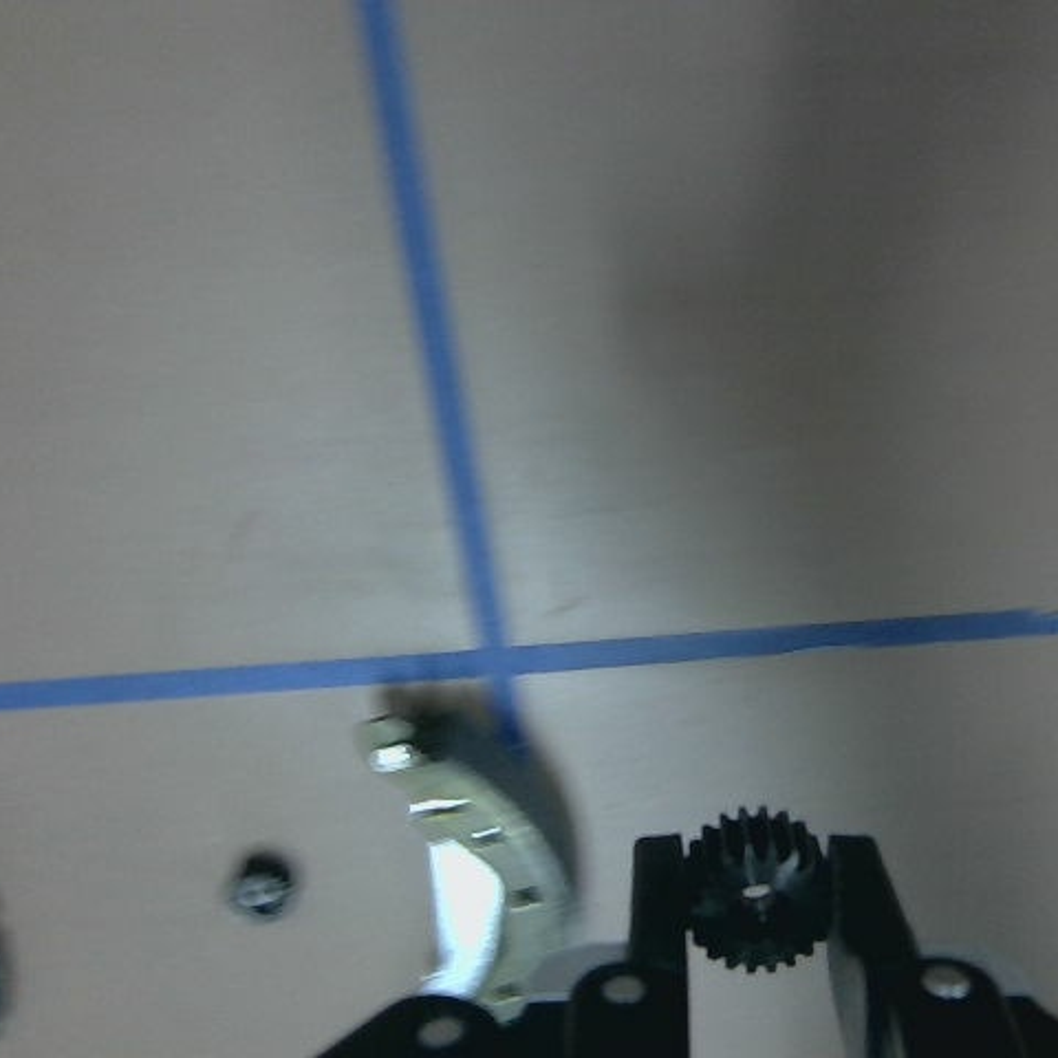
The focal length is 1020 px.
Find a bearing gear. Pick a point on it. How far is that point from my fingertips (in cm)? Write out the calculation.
Where the fingertips would meet: pixel (755, 899), depth ≈ 16.0 cm
Bearing gear: pixel (754, 869), depth ≈ 14.6 cm
Forward = object depth - fingertip depth = 14.6 - 16.0 = -1.4 cm
Right of the fingertips ≈ -0.1 cm
Down from the fingertips ≈ -0.9 cm
Total distance = sqrt(forward^2 + right^2 + down^2) = sqrt((-1.4)^2 + (-0.1)^2 + (-0.9)^2) = 1.7 cm
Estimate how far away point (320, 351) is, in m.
0.296
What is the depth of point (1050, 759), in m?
0.354
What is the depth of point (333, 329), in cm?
29.4
